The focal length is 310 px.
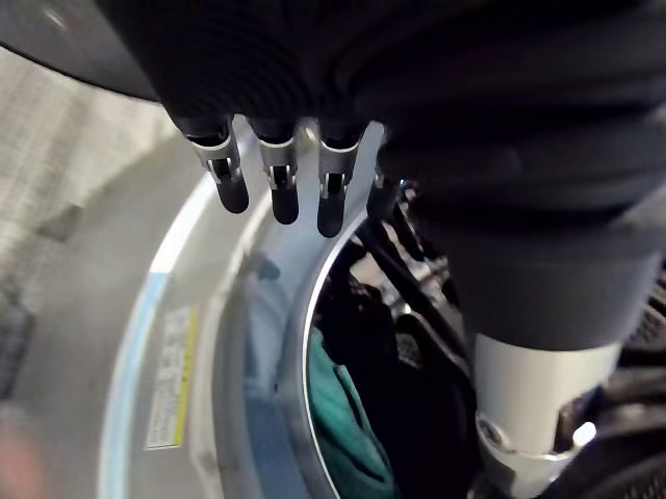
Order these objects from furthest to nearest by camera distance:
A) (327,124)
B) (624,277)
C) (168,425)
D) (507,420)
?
(168,425) → (327,124) → (507,420) → (624,277)

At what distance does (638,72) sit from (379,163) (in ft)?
0.140

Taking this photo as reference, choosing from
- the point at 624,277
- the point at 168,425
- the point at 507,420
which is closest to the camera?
the point at 624,277

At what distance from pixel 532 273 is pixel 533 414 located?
3.8cm

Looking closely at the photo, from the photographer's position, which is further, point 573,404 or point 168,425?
point 168,425

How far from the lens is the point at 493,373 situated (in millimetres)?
70

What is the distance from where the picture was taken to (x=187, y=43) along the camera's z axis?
0.061 meters

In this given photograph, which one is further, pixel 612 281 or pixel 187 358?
pixel 187 358

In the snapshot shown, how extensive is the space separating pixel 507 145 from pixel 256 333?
0.153 m

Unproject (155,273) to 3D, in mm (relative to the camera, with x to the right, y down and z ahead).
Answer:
(-118, 9, 200)

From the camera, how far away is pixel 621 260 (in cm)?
4.4

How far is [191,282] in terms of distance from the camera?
19.6 centimetres

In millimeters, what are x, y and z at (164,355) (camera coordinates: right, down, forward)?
(-100, 54, 177)

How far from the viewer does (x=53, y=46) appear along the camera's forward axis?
0.650 feet

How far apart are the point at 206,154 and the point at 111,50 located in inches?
5.85

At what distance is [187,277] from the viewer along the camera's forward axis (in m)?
0.199

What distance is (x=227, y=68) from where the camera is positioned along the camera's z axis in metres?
0.067

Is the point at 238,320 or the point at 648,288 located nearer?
the point at 648,288

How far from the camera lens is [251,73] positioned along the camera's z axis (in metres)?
0.067

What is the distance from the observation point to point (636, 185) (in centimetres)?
4.1

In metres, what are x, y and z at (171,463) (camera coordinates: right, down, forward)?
(-0.080, 0.096, 0.147)

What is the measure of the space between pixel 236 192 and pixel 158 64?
0.085m

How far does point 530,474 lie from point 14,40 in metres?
0.347
